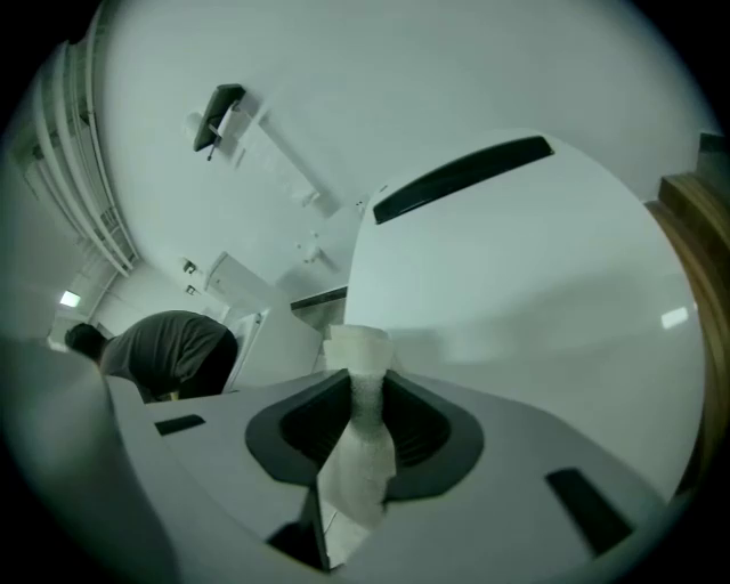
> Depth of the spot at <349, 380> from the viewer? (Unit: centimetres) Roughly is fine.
Approximately 10cm.
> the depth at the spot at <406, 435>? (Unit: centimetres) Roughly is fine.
8cm, roughly.
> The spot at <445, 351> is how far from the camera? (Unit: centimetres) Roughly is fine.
It's 13cm away.
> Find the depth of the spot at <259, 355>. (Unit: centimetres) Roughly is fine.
67cm from the camera.
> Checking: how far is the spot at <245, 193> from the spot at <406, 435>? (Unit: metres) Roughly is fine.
I'd say 0.94m.
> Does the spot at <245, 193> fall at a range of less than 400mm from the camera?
No
